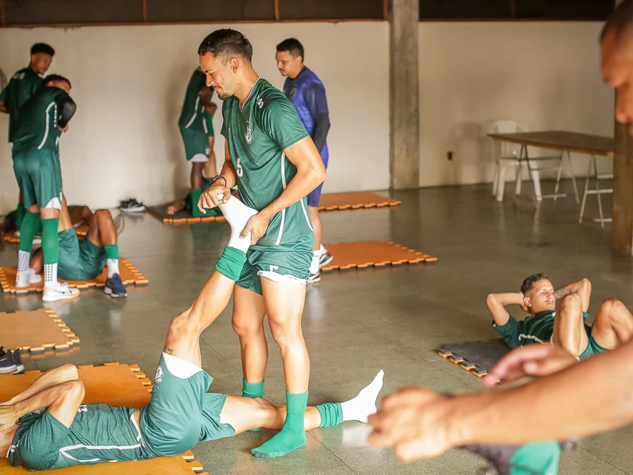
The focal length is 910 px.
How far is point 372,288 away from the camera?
6.54m

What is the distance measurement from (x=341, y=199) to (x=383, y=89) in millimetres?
1785

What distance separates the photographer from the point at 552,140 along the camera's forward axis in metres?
9.77

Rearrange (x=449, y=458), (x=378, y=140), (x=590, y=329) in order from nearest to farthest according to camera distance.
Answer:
(x=449, y=458)
(x=590, y=329)
(x=378, y=140)

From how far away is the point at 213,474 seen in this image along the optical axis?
3.59 metres

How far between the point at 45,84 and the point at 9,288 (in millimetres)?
1508

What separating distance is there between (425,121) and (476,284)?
221 inches

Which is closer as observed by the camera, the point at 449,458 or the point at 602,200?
the point at 449,458

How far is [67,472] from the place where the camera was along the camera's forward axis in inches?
141

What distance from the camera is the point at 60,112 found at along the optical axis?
6.36m

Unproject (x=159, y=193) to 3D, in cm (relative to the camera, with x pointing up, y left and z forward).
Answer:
(53, 188, 1089)

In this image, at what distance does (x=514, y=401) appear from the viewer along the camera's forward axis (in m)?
1.17

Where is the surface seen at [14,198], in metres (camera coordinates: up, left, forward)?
(0.44, 3.43, 10.33)

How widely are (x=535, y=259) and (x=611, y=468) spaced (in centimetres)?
396

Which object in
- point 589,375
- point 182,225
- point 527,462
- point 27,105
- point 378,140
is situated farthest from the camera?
point 378,140

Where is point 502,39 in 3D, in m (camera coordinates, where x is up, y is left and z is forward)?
(2.64, -2.48, 12.03)

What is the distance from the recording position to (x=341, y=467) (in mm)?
3614

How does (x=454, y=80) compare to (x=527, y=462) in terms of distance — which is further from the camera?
(x=454, y=80)

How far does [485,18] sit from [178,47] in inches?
162

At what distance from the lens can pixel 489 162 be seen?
1218cm

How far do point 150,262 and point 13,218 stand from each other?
2.12 metres

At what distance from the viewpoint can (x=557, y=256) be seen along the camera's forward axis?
7.45 metres

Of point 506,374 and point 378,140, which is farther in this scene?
point 378,140
